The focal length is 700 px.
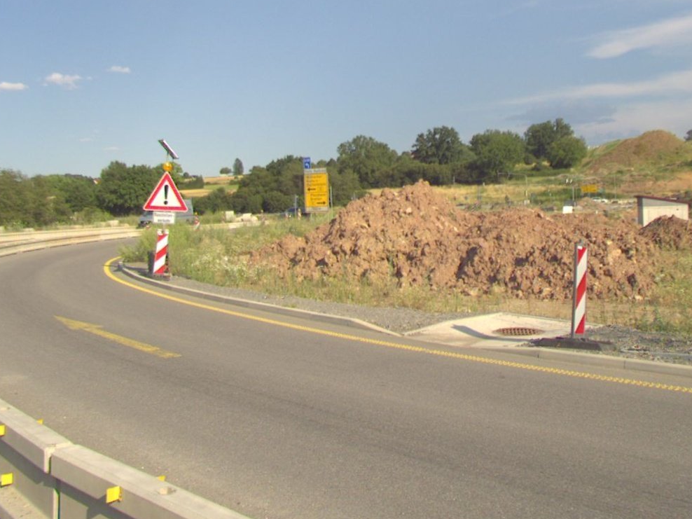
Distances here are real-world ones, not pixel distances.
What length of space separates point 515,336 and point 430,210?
757 inches

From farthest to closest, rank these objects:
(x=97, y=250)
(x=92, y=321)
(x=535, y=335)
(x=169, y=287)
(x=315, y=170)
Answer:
(x=315, y=170)
(x=97, y=250)
(x=169, y=287)
(x=92, y=321)
(x=535, y=335)

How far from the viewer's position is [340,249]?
19.9 meters

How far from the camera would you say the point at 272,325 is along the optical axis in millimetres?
10749

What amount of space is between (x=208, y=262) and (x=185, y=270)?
78 centimetres

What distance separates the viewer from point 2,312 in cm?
1284

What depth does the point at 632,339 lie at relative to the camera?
8.53 metres

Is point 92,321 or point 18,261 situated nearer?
point 92,321

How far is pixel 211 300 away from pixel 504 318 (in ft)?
19.6

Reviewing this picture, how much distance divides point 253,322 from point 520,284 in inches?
274

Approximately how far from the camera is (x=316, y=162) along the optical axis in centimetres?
5506

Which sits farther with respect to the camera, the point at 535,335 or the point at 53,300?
the point at 53,300

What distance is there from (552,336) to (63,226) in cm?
4894

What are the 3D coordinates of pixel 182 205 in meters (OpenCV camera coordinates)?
(-4.51, -1.46, 19.45)

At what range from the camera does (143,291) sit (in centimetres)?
1654

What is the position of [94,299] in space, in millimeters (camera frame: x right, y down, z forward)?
(-5253, 798, 14946)

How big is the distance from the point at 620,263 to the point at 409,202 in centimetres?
1354

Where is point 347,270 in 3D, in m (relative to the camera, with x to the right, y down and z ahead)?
(0.06, 0.27, 19.26)

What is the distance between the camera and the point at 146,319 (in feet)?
38.9

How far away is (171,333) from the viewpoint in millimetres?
10117

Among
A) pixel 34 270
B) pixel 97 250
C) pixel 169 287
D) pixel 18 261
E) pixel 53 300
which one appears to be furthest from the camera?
pixel 97 250

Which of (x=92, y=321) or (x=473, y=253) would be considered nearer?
(x=92, y=321)

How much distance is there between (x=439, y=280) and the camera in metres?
17.8
